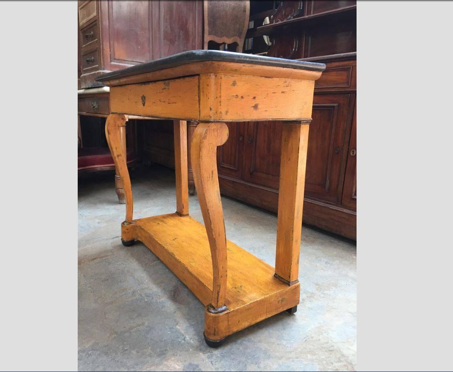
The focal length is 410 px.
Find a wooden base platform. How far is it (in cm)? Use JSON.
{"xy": [197, 273], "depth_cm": 145.3}
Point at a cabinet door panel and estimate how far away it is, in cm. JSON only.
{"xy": [327, 147], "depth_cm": 209.3}
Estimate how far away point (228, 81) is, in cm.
108.2
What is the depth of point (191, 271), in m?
1.464
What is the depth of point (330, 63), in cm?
197.4
